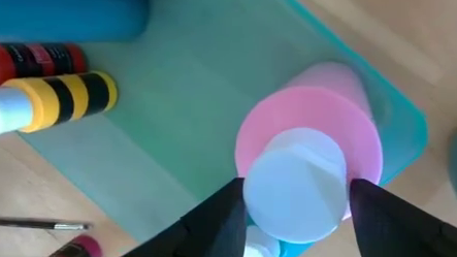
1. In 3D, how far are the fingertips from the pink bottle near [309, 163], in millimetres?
17 mm
